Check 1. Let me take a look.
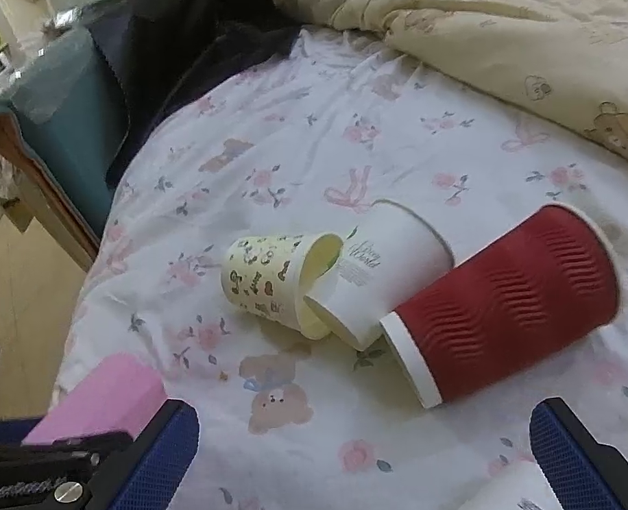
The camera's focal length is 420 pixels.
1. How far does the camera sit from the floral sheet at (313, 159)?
412 mm
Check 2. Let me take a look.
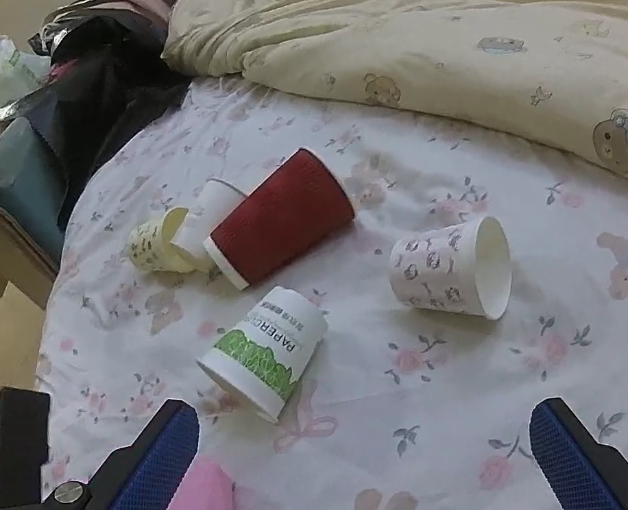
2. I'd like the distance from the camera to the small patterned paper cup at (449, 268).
258 mm
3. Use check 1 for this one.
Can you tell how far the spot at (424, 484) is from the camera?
202 mm
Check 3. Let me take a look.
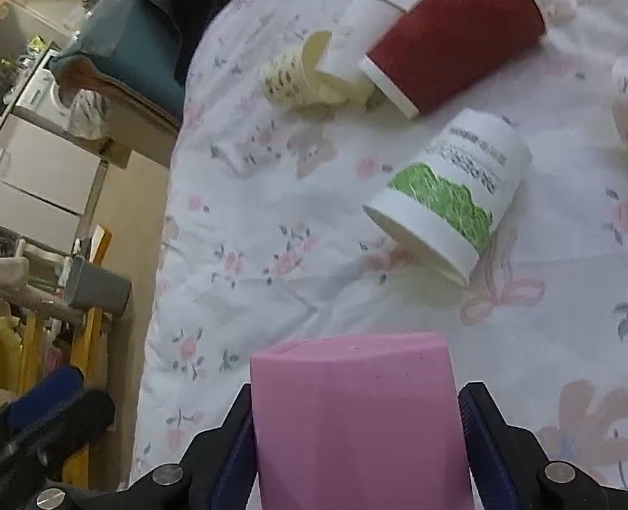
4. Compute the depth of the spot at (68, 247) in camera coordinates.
2268 mm
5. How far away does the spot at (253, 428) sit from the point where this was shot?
91 mm
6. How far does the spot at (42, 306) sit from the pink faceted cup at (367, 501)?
1672 mm
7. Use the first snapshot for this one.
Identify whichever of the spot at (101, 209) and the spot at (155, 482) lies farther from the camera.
The spot at (101, 209)
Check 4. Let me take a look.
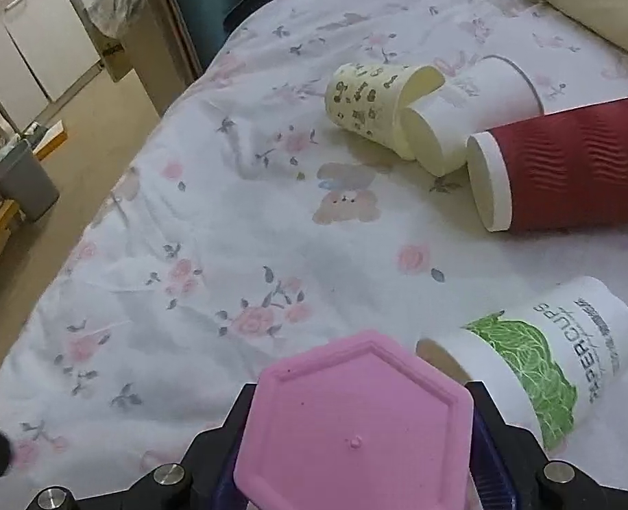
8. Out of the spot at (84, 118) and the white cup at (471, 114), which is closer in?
The white cup at (471, 114)
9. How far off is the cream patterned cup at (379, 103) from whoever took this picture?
262 mm
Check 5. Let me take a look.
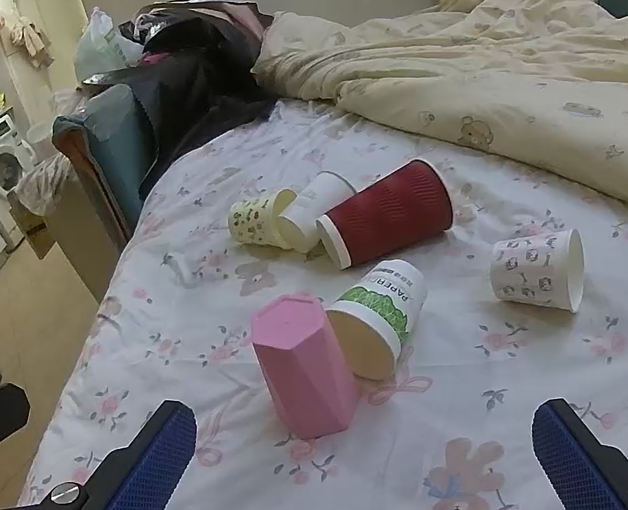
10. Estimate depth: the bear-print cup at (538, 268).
296 mm
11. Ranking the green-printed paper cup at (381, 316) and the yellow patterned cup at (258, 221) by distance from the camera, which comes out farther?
The yellow patterned cup
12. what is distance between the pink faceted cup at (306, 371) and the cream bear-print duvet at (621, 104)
536 mm
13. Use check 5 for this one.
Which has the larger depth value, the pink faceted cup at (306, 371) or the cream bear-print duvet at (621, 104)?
The cream bear-print duvet
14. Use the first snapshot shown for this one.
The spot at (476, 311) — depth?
203 mm
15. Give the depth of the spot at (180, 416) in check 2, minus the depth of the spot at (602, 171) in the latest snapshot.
-272 mm
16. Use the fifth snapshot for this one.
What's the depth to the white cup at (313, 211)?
455 mm
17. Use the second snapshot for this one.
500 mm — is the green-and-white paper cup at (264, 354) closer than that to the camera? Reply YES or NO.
YES
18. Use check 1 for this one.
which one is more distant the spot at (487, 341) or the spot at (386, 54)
The spot at (386, 54)
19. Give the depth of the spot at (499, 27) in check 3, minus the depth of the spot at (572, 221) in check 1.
35 mm
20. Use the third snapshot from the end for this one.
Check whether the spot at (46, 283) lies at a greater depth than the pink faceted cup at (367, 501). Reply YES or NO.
YES
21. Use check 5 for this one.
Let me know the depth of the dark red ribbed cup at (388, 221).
412 mm
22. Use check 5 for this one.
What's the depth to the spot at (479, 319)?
338 mm
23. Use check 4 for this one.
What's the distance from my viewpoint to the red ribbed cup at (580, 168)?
191 mm
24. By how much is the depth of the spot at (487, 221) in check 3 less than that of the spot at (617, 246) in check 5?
130 mm
